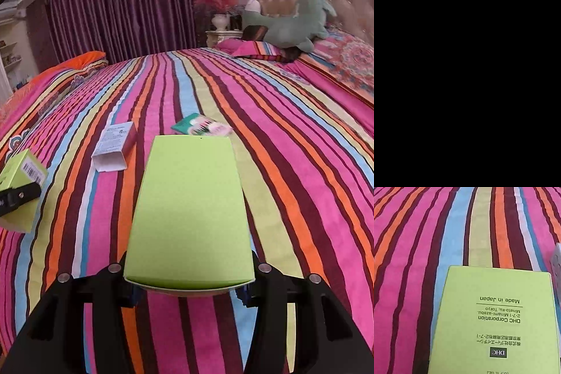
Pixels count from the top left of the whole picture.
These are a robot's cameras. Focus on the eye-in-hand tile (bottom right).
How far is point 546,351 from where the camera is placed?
6.9cm

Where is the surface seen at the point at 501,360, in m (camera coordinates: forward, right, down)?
(0.068, 0.013, 0.031)

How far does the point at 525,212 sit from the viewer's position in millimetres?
311

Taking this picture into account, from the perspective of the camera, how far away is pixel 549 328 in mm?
74

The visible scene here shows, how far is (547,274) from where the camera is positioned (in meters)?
0.091

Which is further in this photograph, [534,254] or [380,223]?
[380,223]

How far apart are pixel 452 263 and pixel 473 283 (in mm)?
146

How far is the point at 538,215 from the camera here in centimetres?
30.6

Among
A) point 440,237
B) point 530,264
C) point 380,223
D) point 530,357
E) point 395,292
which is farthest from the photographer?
point 380,223

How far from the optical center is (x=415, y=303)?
0.637ft

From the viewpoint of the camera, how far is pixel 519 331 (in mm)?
74

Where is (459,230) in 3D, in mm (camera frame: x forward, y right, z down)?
(272, -12, -73)

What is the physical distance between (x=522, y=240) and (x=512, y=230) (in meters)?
0.025

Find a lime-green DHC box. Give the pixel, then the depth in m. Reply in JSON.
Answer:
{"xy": [492, 340], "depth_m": 0.072}

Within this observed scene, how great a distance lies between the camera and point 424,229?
0.277 metres

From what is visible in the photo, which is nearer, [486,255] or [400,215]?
[486,255]

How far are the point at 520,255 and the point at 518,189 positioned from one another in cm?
22.8

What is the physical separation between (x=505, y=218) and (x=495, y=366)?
271 mm
